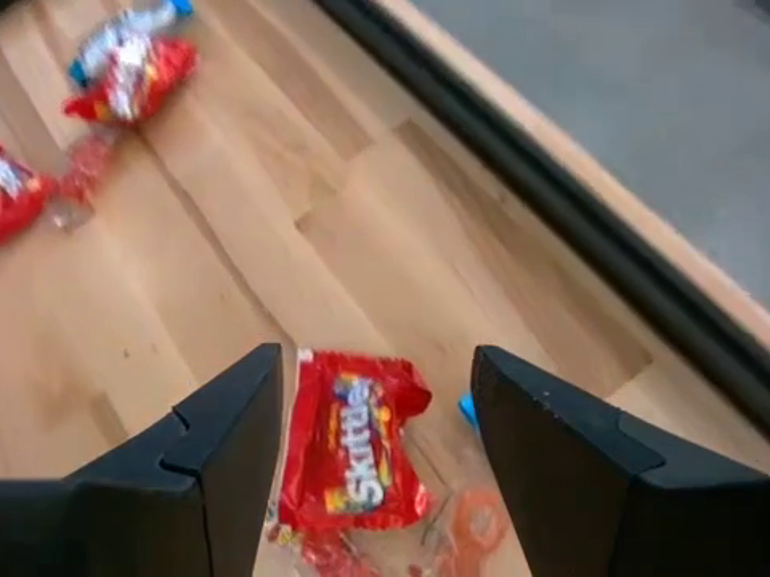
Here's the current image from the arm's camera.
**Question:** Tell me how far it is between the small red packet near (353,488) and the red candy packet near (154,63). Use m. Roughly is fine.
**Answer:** 0.26 meters.

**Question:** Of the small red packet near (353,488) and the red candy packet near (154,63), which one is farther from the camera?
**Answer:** The red candy packet.

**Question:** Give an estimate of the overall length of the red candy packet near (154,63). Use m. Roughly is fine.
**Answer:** 0.07 meters.

